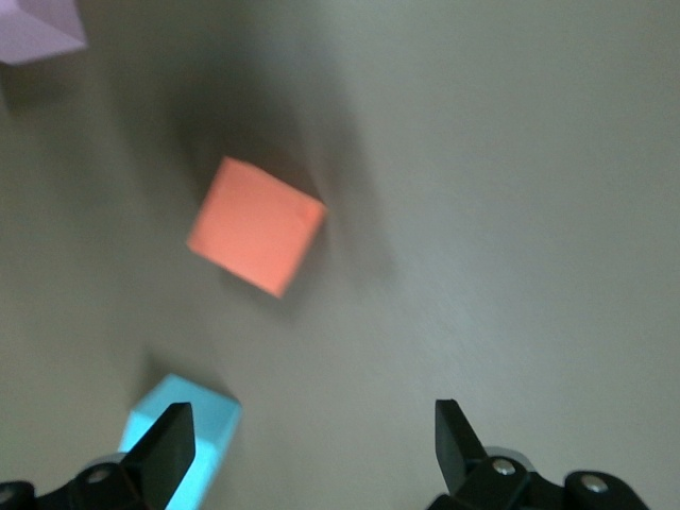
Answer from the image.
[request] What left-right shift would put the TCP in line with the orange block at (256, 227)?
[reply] Left by 4.0cm.
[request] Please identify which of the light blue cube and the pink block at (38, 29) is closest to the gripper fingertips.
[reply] The light blue cube.
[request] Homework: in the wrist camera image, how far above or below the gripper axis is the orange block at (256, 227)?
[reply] Up by 6.7cm.
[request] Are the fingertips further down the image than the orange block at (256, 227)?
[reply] Yes.
